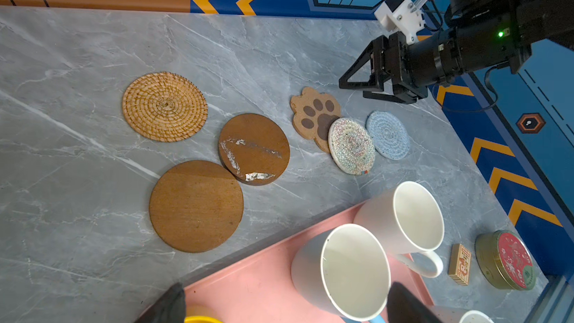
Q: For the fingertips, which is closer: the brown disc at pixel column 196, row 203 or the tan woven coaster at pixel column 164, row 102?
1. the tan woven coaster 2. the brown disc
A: 2.
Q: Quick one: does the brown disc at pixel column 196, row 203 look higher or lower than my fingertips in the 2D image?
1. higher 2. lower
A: 1.
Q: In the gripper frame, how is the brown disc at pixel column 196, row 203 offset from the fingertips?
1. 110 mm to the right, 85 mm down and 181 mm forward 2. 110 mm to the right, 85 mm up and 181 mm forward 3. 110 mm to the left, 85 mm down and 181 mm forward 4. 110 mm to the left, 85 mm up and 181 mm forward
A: 3.
